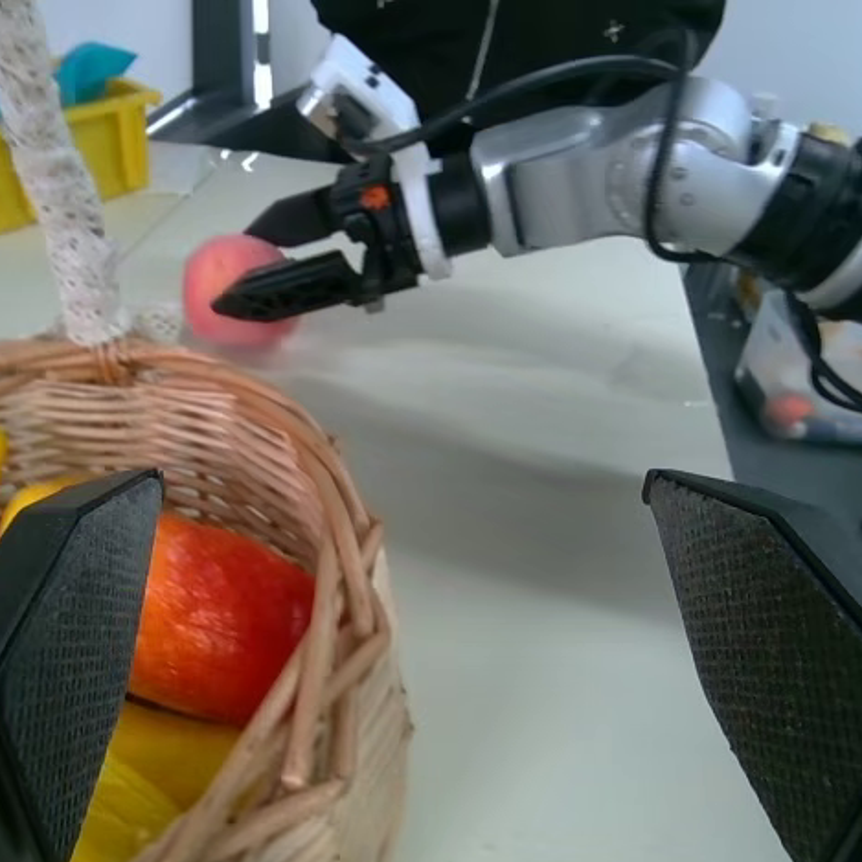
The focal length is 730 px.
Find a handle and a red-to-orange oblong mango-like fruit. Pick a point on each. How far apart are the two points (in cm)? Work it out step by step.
Handle: at (52, 170), depth ~ 19.6 cm
Red-to-orange oblong mango-like fruit: at (226, 601), depth ~ 20.1 cm
Offset in the image plane ~ 12.7 cm
Depth offset = 20.1 - 19.6 = 0.5 cm
Total distance = sqrt(offset in the image plane**2 + depth offset**2) = sqrt(12.7**2 + 0.5**2) = 12.7 cm
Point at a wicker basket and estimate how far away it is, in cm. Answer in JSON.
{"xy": [300, 804], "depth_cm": 12.2}
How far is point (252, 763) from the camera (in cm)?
12.3
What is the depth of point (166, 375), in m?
0.24
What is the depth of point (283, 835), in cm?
12.3
